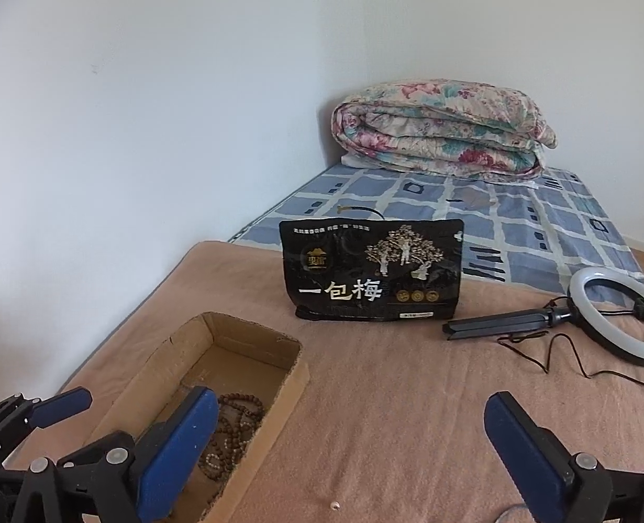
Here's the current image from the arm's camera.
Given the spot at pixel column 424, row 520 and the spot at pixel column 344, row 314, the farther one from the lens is the spot at pixel column 344, row 314.
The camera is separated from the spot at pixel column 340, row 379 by 369 millimetres.
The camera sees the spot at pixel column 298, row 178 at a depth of 1009 millimetres.
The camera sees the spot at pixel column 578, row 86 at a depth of 917 millimetres.
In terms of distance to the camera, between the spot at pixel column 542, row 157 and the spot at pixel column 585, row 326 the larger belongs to the spot at pixel column 542, row 157.
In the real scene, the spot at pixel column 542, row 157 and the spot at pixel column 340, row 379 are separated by 951 millimetres, point to point.
